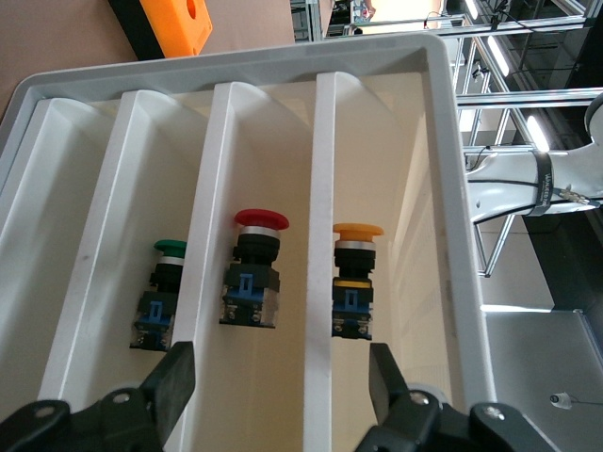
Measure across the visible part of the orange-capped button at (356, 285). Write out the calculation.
True size ~ 7.8 cm
Endpoints: (355, 338), (358, 223)
Size in the image = sqrt((358 - 355)**2 + (338 - 223)**2) = 115 px
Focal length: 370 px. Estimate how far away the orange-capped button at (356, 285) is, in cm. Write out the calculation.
Depth = focal length * true size / size in the image = 370 * 7.8 / 115 = 25.1 cm
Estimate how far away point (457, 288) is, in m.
0.161
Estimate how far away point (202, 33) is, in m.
0.392
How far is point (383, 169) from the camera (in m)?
0.293
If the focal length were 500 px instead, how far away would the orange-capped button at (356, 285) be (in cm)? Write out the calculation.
Depth = focal length * true size / size in the image = 500 * 7.8 / 115 = 33.9 cm
